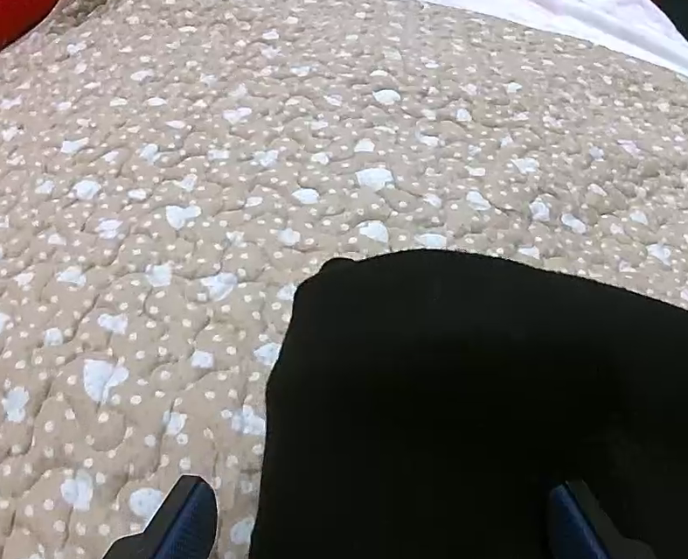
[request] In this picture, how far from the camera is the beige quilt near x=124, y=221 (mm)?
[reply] ~233 mm
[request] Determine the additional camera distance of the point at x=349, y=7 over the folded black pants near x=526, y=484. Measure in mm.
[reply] ~347 mm
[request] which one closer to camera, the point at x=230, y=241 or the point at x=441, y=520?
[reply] the point at x=441, y=520
